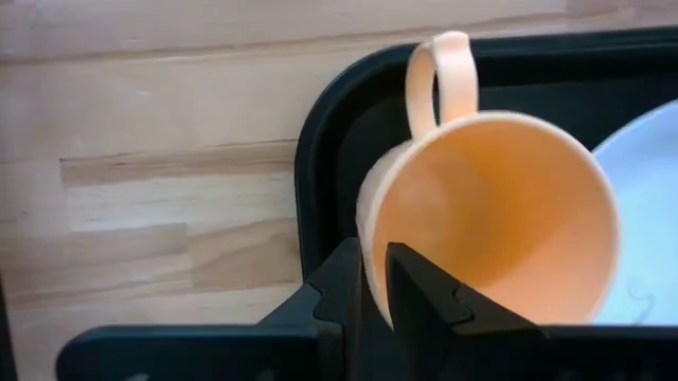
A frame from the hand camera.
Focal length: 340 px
the tray at (x=585, y=79) relative offset (hand frame) (mm): 139 to the right, then 51 up, then 124 forward
horizontal and vertical gripper correction for the white plate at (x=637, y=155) (mm): 167 to the right, then 8 up
the white plate along-axis distance ahead of gripper (mm): 104
